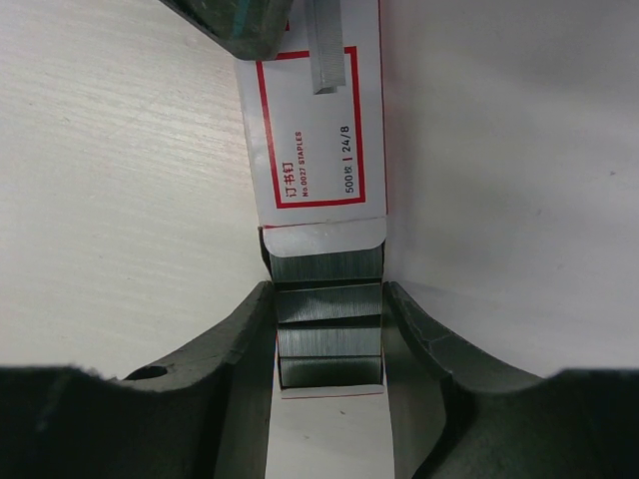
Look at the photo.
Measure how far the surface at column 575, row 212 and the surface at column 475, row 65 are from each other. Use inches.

They're about 2.3 inches apart.

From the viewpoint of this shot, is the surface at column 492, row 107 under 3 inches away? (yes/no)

no

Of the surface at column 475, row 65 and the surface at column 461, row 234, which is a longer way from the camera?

That would be the surface at column 461, row 234.

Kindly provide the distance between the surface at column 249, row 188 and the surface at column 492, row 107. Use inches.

I'd say 3.1 inches.

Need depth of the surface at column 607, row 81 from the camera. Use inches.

It's about 4.8 inches away.

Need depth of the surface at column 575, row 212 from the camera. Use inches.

Approximately 5.4 inches.

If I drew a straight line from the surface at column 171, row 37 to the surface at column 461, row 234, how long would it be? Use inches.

4.2 inches or so.

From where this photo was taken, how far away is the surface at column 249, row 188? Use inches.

5.5 inches from the camera.

